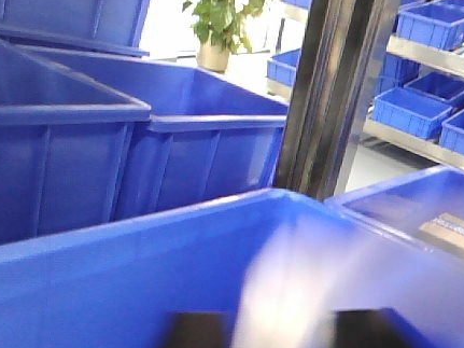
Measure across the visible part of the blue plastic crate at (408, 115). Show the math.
Real size ≈ 18.6 cm
Edges: (403, 130), (418, 94)
Apparent size = √((418 - 403)² + (130 - 94)²) = 39 px
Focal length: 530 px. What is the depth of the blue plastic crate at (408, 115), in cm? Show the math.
Depth = focal length · real size / apparent size = 530 · 18.6 / 39 = 252.8 cm
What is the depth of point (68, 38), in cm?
94.1
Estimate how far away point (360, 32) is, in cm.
68.2
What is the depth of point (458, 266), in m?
0.442
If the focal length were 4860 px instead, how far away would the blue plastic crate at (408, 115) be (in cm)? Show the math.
Depth = focal length · real size / apparent size = 4860 · 18.6 / 39 = 2317.8 cm
